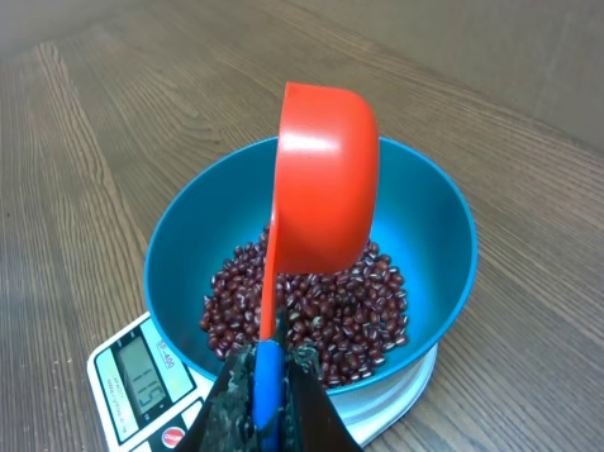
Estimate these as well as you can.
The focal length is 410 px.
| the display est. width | 2.3 centimeters |
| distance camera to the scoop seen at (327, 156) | 11.0 centimeters |
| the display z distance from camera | 26.8 centimeters |
